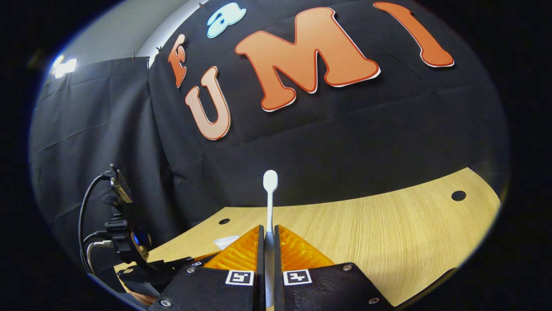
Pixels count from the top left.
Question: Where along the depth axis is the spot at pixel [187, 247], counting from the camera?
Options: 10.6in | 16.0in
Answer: 16.0in

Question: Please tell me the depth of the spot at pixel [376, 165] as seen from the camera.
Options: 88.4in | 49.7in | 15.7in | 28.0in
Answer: 15.7in

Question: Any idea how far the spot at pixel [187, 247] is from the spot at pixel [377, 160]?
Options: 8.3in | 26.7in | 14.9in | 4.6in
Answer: 26.7in

